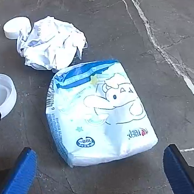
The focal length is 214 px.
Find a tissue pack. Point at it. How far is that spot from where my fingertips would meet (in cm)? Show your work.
Where the fingertips would meet: pixel (100, 150), depth ≈ 12.9 cm
Tissue pack: pixel (100, 114), depth ≈ 13.5 cm
Forward = object depth − fingertip depth = 13.5 − 12.9 = 0.6 cm
Right of the fingertips ≈ 0.0 cm
Down from the fingertips ≈ -2.2 cm
Distance = √(forward² + right² + down²) = √(0.6² + 0.0² + (-2.2)²) = 2.3 cm
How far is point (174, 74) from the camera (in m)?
0.179
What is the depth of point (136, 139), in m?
0.121
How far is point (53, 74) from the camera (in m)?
0.179
